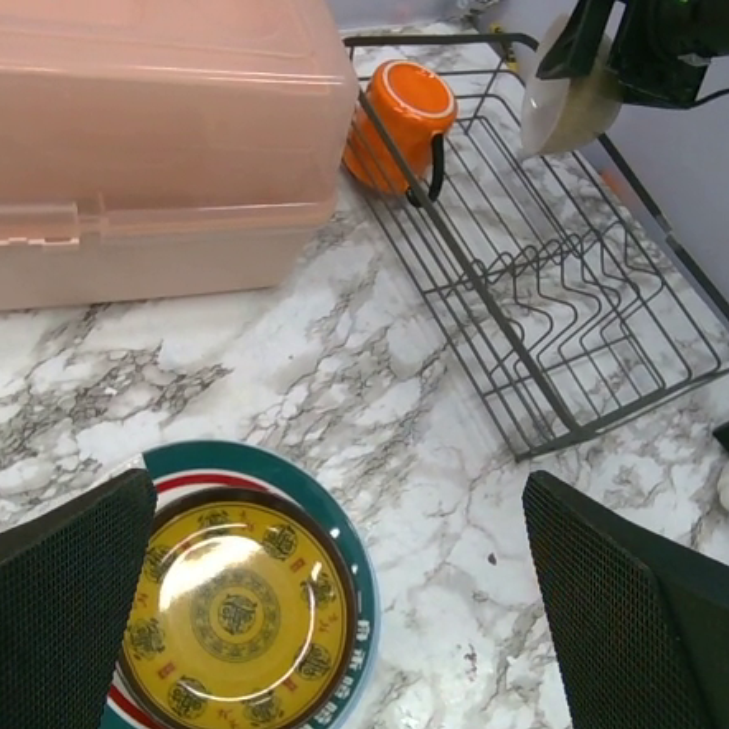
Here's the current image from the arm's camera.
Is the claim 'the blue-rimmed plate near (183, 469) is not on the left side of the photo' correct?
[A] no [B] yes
A
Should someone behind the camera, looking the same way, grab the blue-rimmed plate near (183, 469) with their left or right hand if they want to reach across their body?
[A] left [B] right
B
